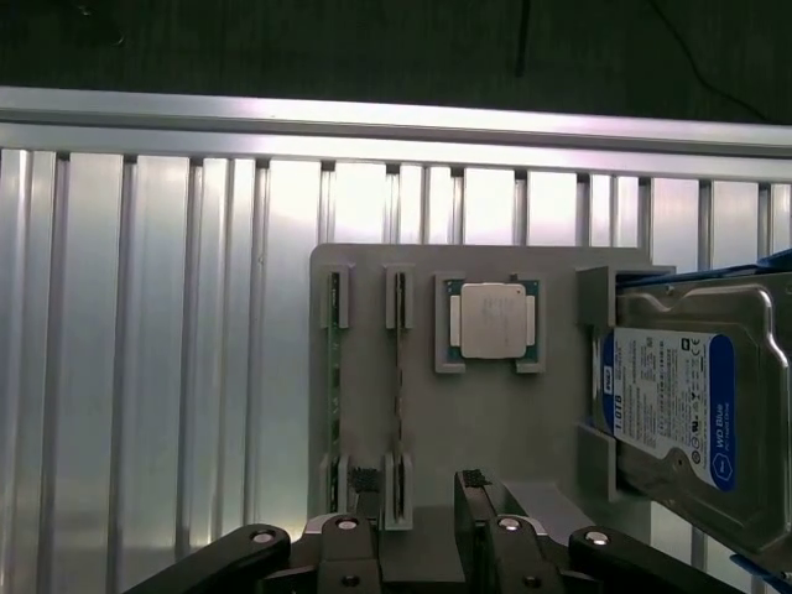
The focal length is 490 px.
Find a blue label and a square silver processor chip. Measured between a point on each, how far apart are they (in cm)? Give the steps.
Blue label: pixel (722, 352), depth ≈ 18.2 cm
Square silver processor chip: pixel (493, 316), depth ≈ 27.8 cm
Gap in the image plane ≈ 6.9 cm
Depth gap = 27.8 − 18.2 = 9.6 cm
Distance = √(gap in the image plane² + depth gap²) = √(6.9² + 9.6²) = 11.8 cm
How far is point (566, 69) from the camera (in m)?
1.194
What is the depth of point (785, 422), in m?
0.155
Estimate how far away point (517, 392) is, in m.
0.291
